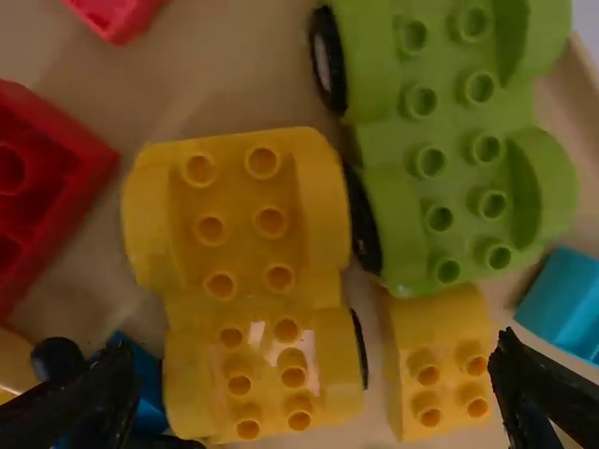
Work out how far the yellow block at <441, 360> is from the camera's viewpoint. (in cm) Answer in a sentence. From the lens, the yellow block at <441, 360> is about 11.8 centimeters away.
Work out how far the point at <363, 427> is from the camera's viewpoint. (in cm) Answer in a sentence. From the lens, the point at <363, 427> is about 14.8 centimeters away.
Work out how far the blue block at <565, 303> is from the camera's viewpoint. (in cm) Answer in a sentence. From the lens, the blue block at <565, 303> is about 12.4 centimeters away.
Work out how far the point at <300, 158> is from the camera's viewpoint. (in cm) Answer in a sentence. From the lens, the point at <300, 158> is about 9.7 centimeters away.
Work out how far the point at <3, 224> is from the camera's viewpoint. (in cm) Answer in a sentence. From the lens, the point at <3, 224> is about 9.7 centimeters away.
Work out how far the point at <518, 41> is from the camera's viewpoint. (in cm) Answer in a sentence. From the lens, the point at <518, 41> is about 8.9 centimeters away.
